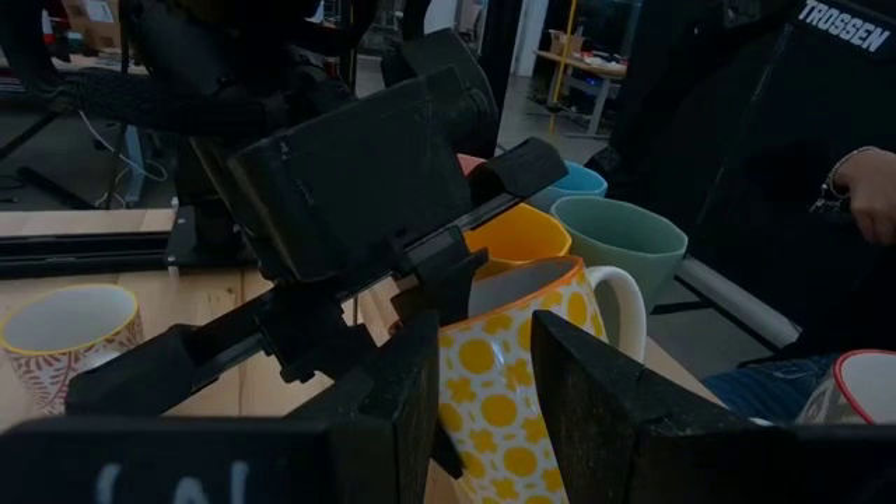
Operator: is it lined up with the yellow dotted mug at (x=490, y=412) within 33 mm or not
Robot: no
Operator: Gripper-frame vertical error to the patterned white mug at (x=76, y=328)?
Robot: Move 120 mm down.
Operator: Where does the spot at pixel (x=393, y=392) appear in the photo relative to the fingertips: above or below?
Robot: In the photo, the spot at pixel (x=393, y=392) is below the fingertips.
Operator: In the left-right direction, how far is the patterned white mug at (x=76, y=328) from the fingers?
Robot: Looks like 310 mm left.
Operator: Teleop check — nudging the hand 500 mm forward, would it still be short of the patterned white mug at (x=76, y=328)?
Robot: no
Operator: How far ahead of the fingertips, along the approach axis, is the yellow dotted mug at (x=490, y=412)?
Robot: Estimated 37 mm.
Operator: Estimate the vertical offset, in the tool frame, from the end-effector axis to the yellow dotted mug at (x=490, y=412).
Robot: The gripper should go 52 mm down.
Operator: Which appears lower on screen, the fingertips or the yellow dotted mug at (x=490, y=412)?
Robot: In the image, the yellow dotted mug at (x=490, y=412) appears lower than the fingertips.
